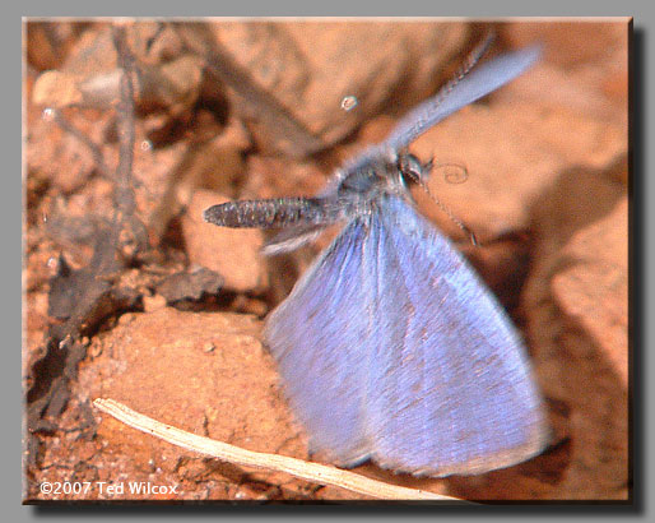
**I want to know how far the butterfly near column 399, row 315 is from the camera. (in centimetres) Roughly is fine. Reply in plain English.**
The camera is separated from the butterfly near column 399, row 315 by 4 cm.

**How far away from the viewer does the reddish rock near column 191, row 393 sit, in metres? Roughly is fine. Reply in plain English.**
Along the camera's viewing axis, the reddish rock near column 191, row 393 is 0.04 m out.

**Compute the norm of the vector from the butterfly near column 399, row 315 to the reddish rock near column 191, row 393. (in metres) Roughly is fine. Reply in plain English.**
A string stretched from the butterfly near column 399, row 315 to the reddish rock near column 191, row 393 would measure 0.01 m.

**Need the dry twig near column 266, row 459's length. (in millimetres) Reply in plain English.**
The longest side of the dry twig near column 266, row 459 is approximately 16 mm.

